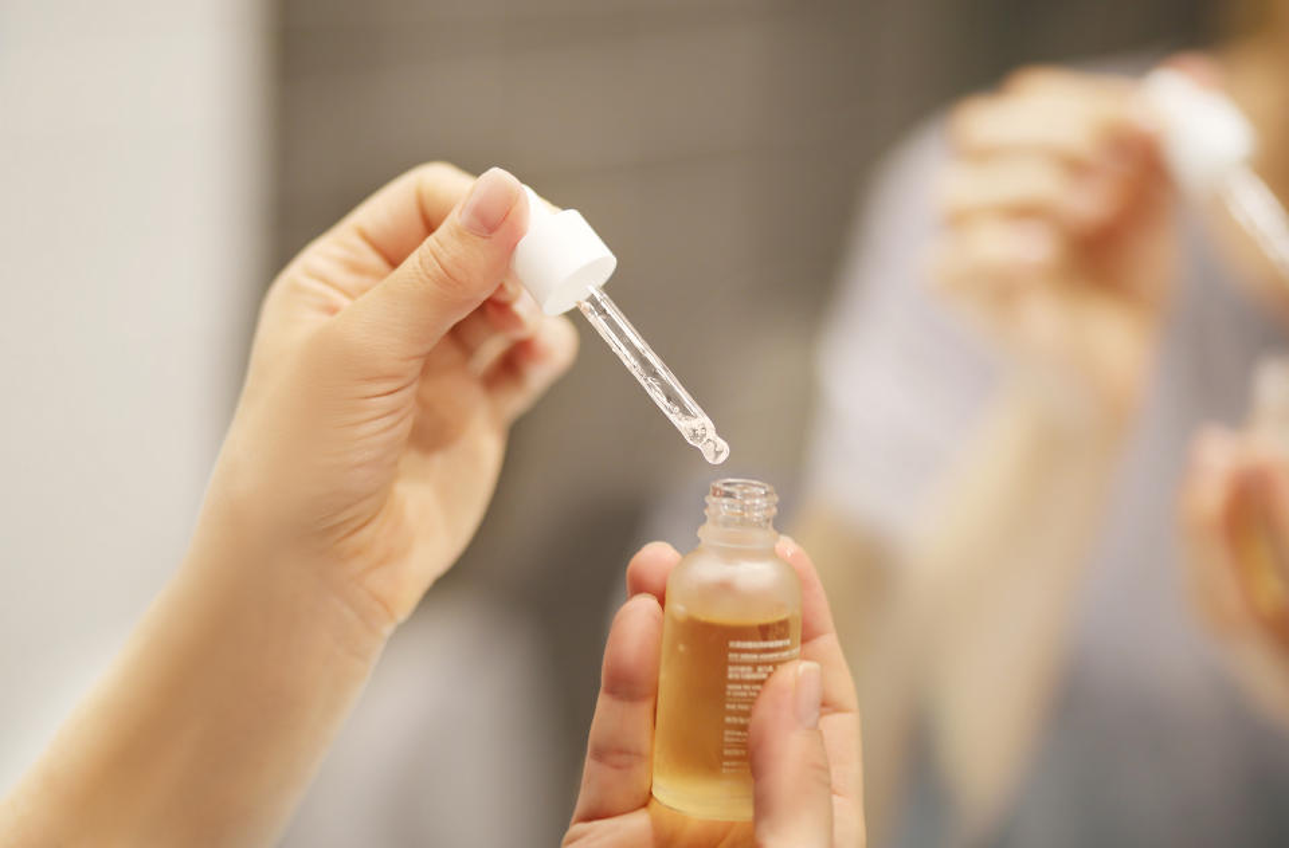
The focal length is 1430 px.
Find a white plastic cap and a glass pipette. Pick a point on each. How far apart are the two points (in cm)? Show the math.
White plastic cap: pixel (560, 256), depth ≈ 32.0 cm
Glass pipette: pixel (578, 283), depth ≈ 32.6 cm
Difference across the image ≈ 0.6 cm
Depth difference = 32.6 - 32.0 = 0.6 cm
Straight-line distance = √(difference across the image² + depth difference²) = √(0.6² + 0.6²) = 0.8 cm
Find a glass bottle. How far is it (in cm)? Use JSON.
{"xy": [723, 651], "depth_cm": 32.1}
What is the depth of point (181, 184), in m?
0.465
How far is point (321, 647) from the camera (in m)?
0.361
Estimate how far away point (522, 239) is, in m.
0.324
